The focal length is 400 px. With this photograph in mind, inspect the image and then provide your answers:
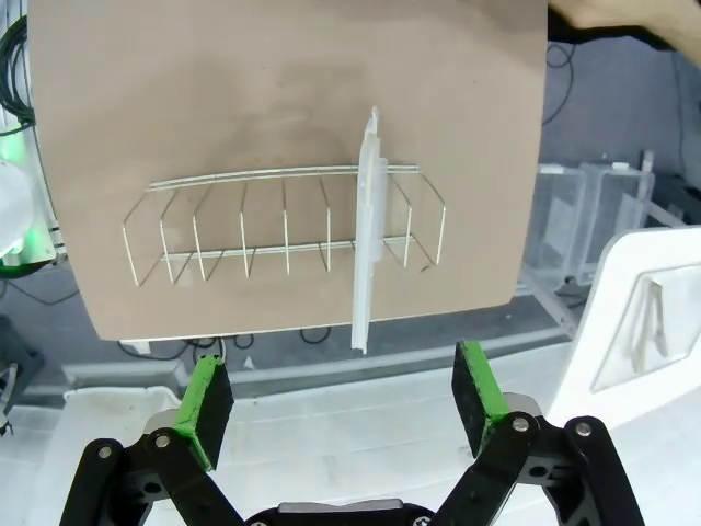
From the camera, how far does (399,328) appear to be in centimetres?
168.6

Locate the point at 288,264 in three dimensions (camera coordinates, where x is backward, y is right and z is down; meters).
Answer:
(-0.467, -0.078, -0.005)

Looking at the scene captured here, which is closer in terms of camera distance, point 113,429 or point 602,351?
point 602,351

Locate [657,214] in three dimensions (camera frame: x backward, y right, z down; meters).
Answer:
(-1.401, 1.347, -0.243)

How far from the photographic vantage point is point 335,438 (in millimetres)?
1475

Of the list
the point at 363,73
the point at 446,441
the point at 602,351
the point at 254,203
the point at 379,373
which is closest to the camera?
the point at 363,73

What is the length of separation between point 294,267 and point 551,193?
1260mm

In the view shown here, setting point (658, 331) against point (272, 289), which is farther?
point (658, 331)

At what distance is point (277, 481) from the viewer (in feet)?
4.333

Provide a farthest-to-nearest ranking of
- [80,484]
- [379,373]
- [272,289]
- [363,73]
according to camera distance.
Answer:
[379,373] > [272,289] > [363,73] > [80,484]

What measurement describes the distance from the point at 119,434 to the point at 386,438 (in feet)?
3.837

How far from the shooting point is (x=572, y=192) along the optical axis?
4.539 feet

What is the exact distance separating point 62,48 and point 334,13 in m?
0.305

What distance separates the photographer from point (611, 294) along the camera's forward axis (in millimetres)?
602

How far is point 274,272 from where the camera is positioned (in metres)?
0.470

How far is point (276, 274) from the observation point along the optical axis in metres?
0.472

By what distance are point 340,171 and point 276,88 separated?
112mm

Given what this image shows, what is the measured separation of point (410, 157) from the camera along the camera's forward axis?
42.7 centimetres

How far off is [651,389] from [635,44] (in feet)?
4.267

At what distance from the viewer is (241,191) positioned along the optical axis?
0.420 m

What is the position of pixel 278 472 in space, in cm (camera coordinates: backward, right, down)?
(-135.2, -28.4, 76.7)

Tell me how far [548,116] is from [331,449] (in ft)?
4.857

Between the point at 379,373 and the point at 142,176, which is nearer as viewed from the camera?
the point at 142,176
